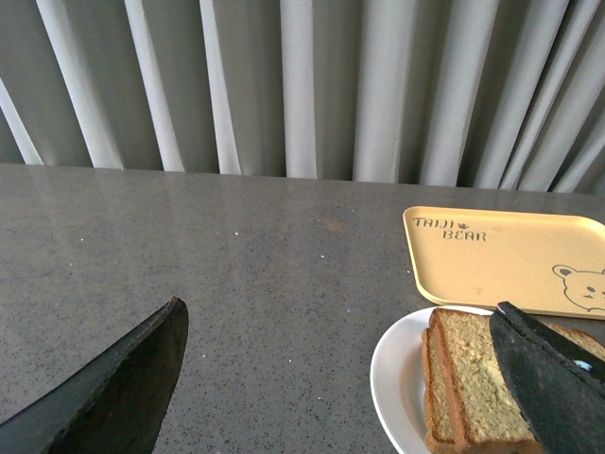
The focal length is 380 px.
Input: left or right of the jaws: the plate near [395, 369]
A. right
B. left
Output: A.
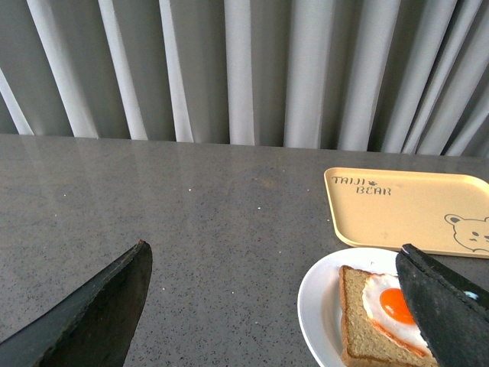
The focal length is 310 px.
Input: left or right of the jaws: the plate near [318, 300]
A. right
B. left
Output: A.
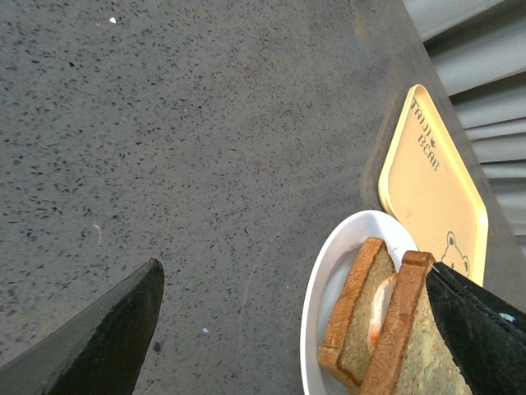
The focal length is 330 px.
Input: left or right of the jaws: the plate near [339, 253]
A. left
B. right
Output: B.
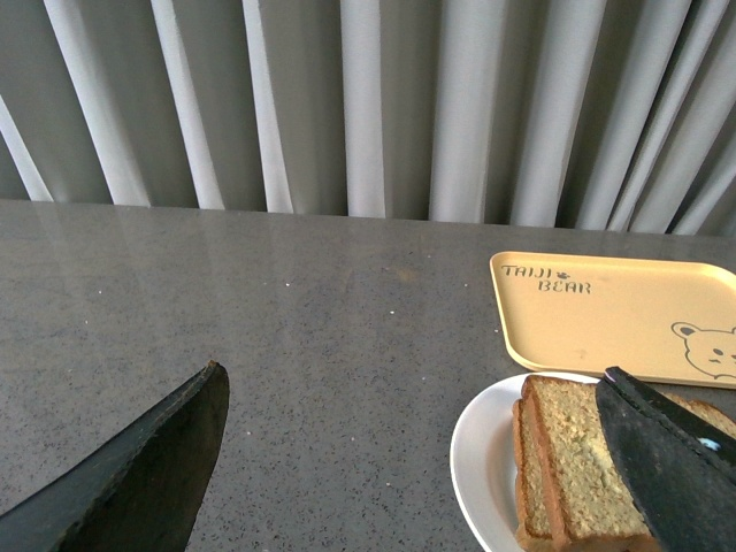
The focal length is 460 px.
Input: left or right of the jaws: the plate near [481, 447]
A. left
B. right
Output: B.
